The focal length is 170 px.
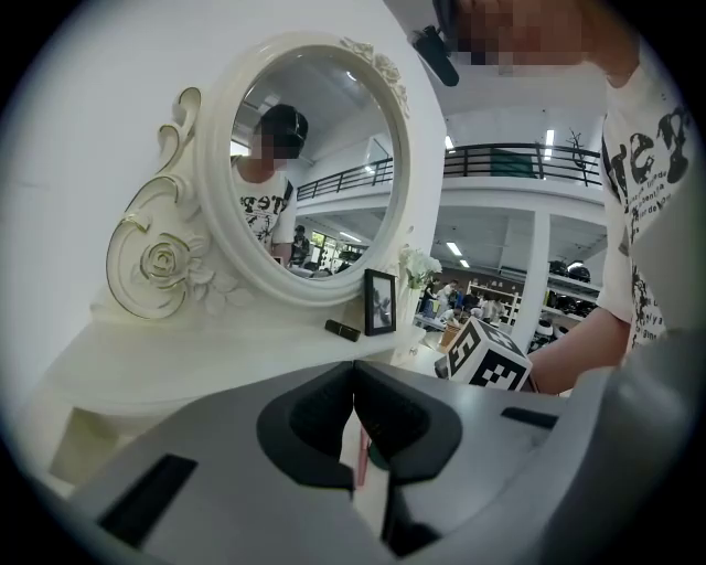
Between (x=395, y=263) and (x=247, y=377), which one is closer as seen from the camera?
(x=247, y=377)

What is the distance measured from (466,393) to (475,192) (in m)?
3.281

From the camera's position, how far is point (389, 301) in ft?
1.475

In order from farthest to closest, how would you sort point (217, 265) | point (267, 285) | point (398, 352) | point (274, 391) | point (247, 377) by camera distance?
point (398, 352) → point (267, 285) → point (217, 265) → point (247, 377) → point (274, 391)

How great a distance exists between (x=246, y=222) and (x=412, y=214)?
48.7 cm

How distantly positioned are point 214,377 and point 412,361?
0.517 m

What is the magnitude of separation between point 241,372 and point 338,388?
14.0 centimetres

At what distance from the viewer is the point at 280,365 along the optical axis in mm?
188

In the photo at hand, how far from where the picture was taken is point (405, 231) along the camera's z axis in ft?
1.671

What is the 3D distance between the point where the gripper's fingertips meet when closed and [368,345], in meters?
0.226

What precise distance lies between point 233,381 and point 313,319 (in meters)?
0.216

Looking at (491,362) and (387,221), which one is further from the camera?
(387,221)

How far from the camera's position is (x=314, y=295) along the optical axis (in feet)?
1.036

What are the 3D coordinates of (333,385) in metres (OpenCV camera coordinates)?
(-0.011, 0.058, 0.083)

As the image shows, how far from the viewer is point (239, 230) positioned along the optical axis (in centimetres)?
19.7

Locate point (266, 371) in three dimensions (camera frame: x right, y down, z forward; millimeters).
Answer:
(-103, 107, 170)

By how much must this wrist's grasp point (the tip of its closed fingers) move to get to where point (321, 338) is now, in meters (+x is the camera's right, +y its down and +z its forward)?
(-0.068, 0.055, 0.194)

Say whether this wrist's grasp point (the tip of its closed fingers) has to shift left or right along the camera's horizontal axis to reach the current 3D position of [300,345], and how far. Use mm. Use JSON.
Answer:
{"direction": "left", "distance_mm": 93}

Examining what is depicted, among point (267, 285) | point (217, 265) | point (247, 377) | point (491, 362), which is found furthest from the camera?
point (267, 285)

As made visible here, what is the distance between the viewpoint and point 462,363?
0.138 m

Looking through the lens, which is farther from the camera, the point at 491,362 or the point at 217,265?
the point at 217,265

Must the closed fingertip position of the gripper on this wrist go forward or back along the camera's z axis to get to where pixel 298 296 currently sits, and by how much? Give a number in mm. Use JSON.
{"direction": "forward", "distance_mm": 181}

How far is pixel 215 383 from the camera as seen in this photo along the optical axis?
0.400 feet

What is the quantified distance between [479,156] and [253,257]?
3962mm

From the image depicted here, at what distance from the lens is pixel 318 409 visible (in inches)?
2.74

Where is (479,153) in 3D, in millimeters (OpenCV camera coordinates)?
(2381, -2412, 2239)

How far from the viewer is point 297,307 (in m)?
0.310
